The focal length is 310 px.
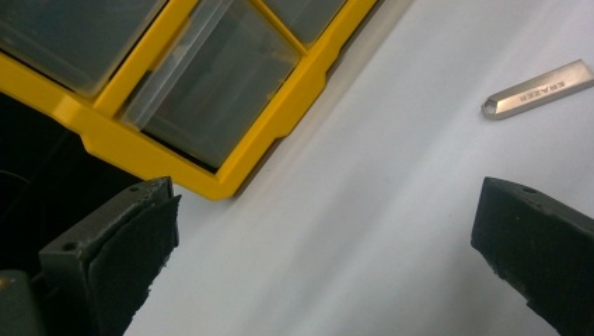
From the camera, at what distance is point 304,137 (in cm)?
23.5

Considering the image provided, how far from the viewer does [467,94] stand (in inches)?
6.24

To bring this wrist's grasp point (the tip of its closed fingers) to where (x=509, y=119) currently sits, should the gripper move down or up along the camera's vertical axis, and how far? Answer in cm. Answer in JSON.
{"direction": "up", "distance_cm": 2.9}

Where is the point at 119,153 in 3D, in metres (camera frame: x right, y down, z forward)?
(-0.113, -0.009, 0.193)

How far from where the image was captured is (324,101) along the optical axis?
0.240 m

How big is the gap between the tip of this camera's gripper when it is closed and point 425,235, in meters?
0.059

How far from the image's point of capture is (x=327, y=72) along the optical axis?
25.6cm

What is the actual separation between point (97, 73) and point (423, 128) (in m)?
0.193

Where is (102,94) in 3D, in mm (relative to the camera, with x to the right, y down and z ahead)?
(-118, -45, 184)

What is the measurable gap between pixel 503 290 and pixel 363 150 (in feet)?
0.335

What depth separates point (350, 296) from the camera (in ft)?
0.486

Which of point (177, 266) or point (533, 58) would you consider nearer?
point (533, 58)

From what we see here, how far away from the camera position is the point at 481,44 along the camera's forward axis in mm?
168

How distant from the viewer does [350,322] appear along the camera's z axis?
14.2 centimetres

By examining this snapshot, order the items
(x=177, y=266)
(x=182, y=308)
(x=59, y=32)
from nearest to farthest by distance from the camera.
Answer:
1. (x=59, y=32)
2. (x=182, y=308)
3. (x=177, y=266)

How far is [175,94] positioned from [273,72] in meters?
0.075

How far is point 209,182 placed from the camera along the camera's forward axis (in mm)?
230

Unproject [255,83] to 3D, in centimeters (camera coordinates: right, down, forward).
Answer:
(-3.1, -6.5, 23.2)

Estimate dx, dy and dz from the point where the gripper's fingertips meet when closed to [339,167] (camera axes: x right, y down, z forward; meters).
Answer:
(0.018, -0.008, 0.082)

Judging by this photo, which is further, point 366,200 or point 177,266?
point 177,266

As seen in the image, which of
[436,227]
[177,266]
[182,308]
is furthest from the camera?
[177,266]

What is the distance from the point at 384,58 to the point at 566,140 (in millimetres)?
127

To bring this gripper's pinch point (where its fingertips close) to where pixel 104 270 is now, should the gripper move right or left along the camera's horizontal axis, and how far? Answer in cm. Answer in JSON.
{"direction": "left", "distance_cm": 4.7}

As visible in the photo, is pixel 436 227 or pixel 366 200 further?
pixel 366 200

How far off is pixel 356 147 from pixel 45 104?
0.180 m

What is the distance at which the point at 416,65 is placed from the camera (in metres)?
0.193

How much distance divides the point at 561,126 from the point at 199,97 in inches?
7.91
